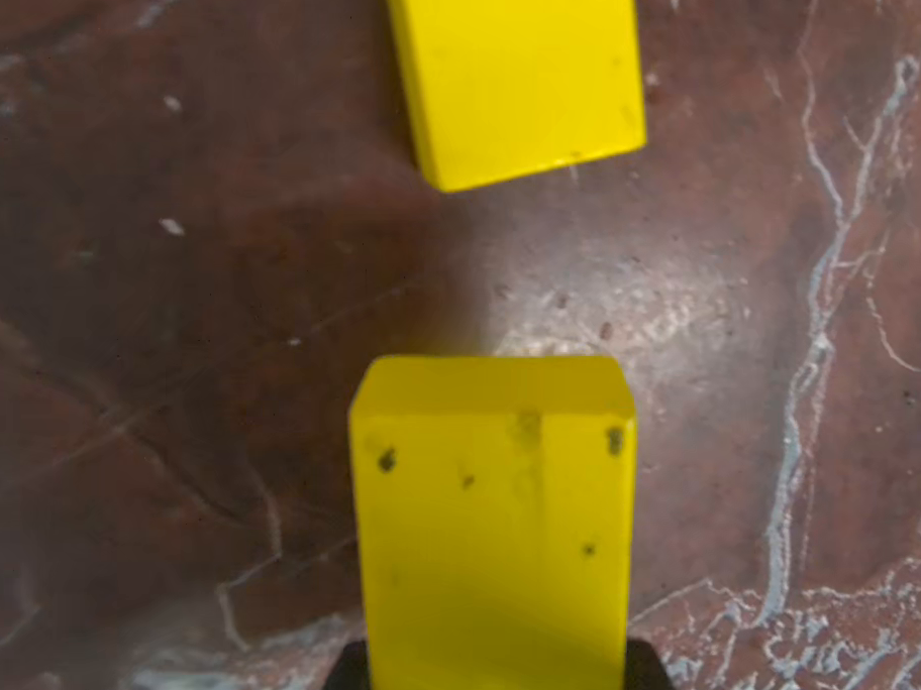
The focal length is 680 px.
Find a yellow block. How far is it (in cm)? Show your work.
Pixel: (488, 444)
Edge pixels: (365, 606), (626, 606)
Size in the image = 626 - 365 = 261 px
Physical size ≈ 2.9 cm
Depth = focal length · physical size / size in the image = 680 · 2.9 / 261 = 7.6 cm
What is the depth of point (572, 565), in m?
0.07
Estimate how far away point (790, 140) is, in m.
0.12
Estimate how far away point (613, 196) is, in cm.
11.0
